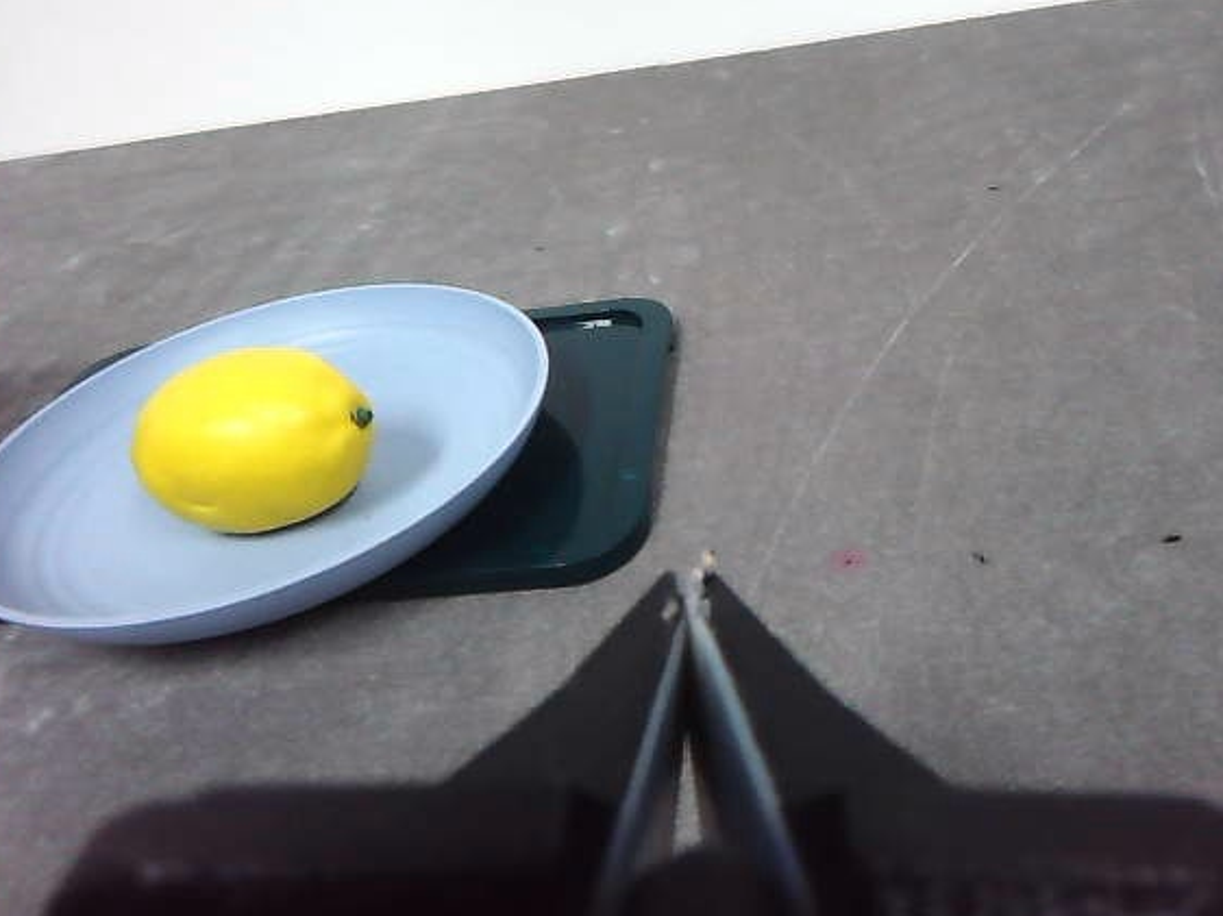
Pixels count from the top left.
- Is the lemon small enough across to fit a 4.6 centimeters opening? True or false?
- false
- How far is the lemon at pixel (251,442) located from the plate at pixel (77,551) (cm)? Tell me briefly.
- Around 8.5 centimeters.
